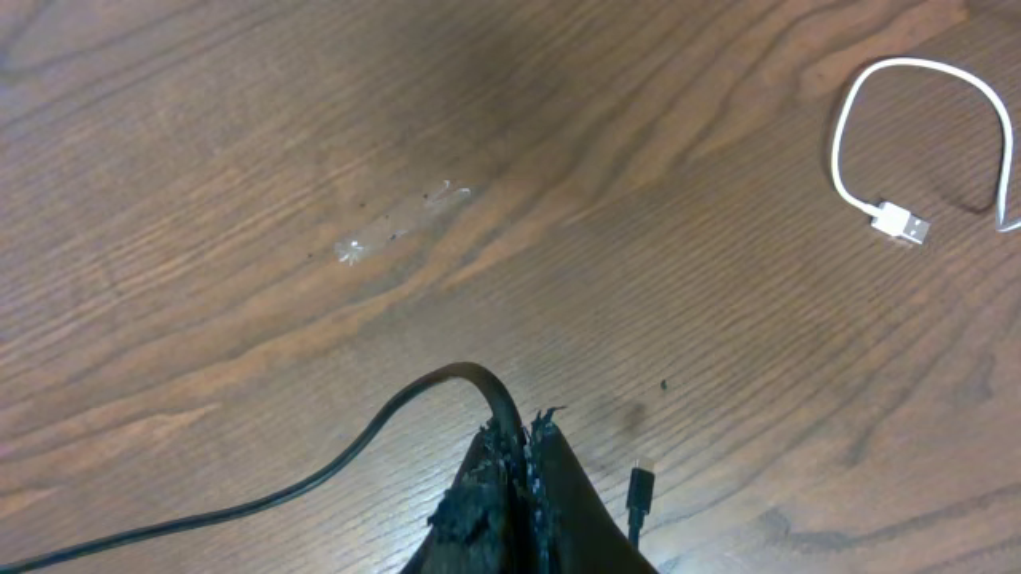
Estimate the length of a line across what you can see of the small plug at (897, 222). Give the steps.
Real span ≈ 2.6 cm
Endpoints: (880, 214), (924, 236)
Span in pixels = sqrt((924 - 880)^2 + (236 - 214)^2) = 49 px
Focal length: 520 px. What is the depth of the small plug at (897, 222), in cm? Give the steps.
Distance from the camera = focal length * real span / span in pixels = 520 * 2.6 / 49 = 27.6 cm
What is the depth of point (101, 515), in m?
0.285
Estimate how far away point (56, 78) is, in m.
0.307
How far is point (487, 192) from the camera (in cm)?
28.7
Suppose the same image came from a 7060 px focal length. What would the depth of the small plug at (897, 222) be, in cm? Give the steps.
Distance from the camera = focal length * real span / span in pixels = 7060 * 2.6 / 49 = 374.6 cm
